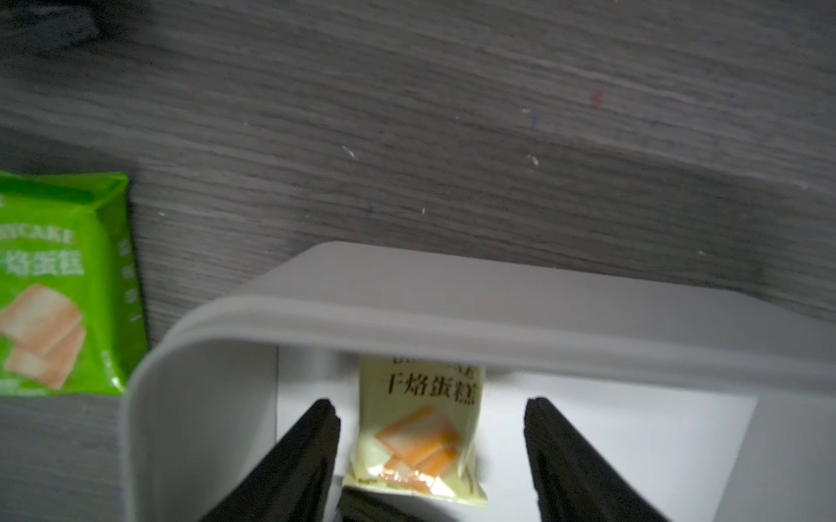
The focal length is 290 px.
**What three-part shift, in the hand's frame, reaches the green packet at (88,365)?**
11.1 cm left, 1.4 cm up and 0.8 cm forward

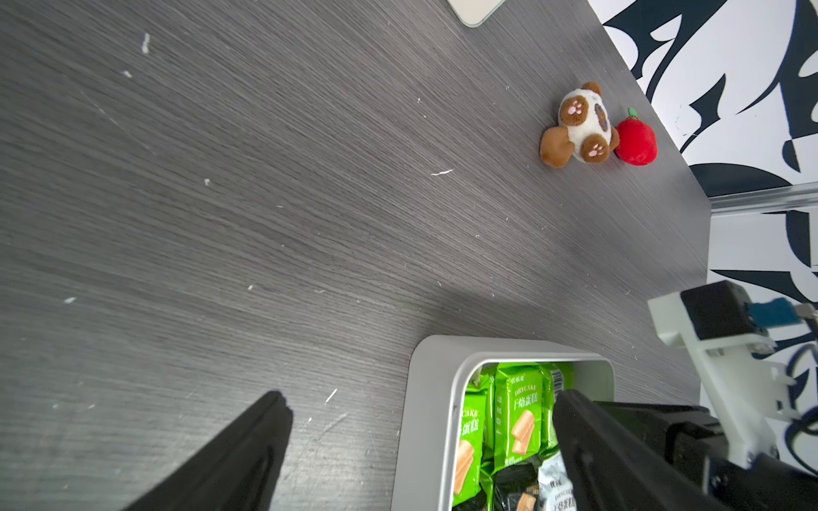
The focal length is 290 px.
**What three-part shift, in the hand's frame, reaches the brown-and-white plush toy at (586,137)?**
18.7 cm right, 4.9 cm up and 26.2 cm forward

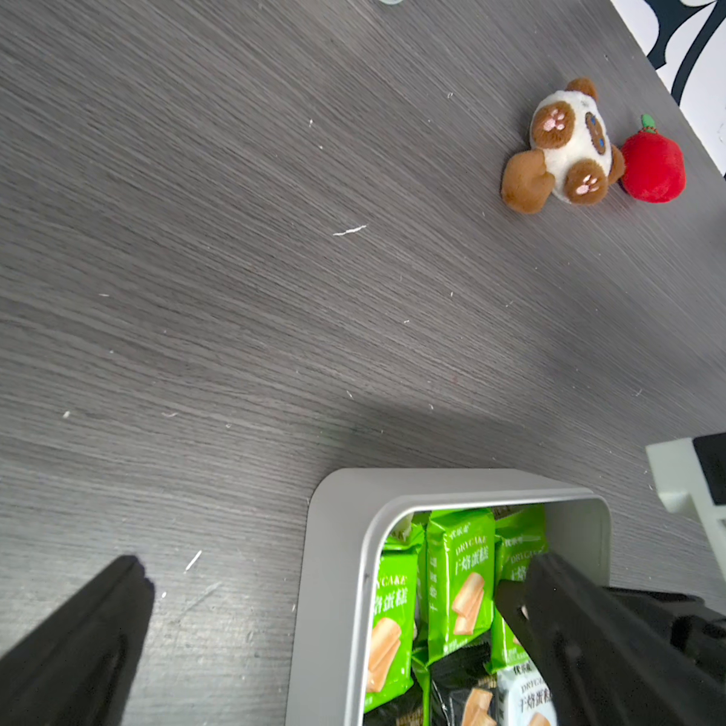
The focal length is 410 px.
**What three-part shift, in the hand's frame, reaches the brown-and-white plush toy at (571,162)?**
17.6 cm right, 7.1 cm up and 25.3 cm forward

